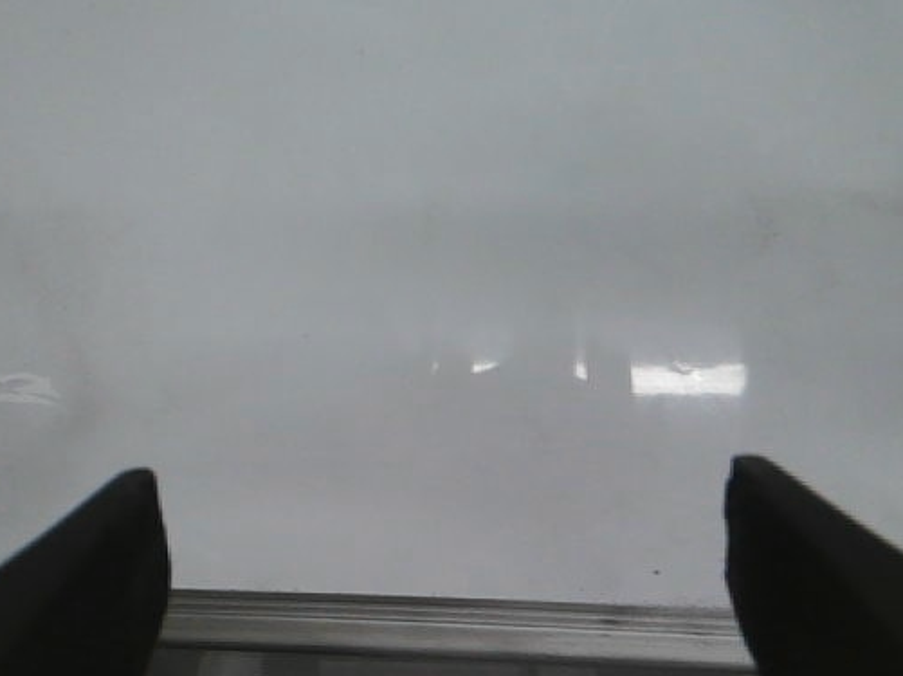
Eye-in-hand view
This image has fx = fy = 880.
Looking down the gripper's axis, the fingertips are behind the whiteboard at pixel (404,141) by 8 inches.
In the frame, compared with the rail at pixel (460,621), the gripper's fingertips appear higher.
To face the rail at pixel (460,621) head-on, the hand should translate 0 inches right and 6 inches down.
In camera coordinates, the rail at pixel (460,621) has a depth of 12 inches.
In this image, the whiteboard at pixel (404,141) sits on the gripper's left.
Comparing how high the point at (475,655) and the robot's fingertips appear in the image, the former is lower.
